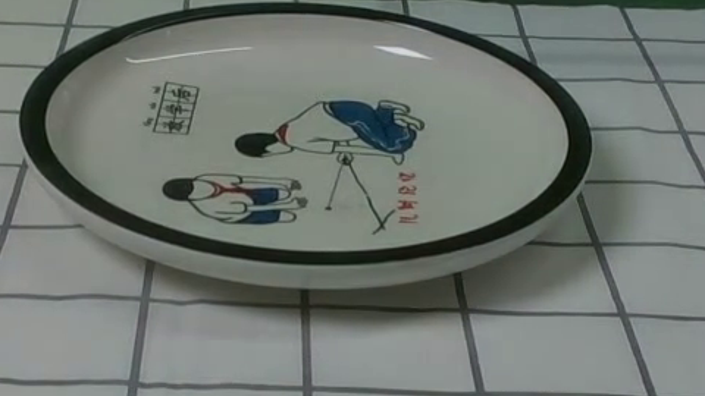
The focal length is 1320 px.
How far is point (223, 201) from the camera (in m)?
0.43
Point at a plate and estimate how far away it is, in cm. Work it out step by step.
Location: (293, 145)
Opposite edges: (21, 133), (588, 158)
Span in the image = √((588 − 21)² + (158 − 133)²) = 568 px
Physical span ≈ 18.3 cm
Depth = focal length × physical span / span in the image = 1320 × 18.3 / 568 = 42.5 cm
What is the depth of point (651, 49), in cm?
55.6
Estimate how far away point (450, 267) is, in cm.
38.2
